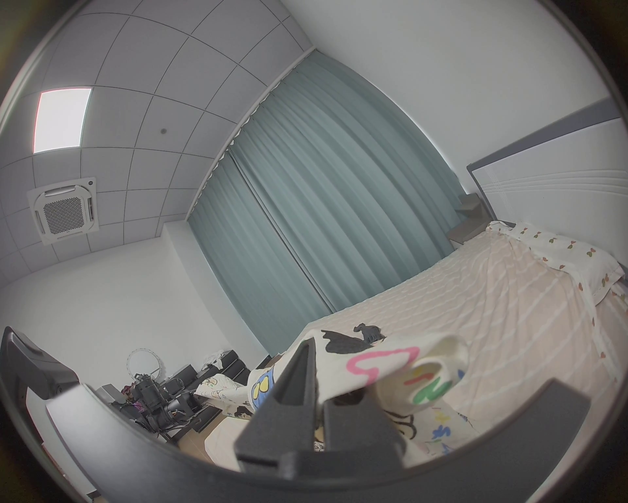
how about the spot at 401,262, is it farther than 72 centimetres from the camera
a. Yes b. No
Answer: a
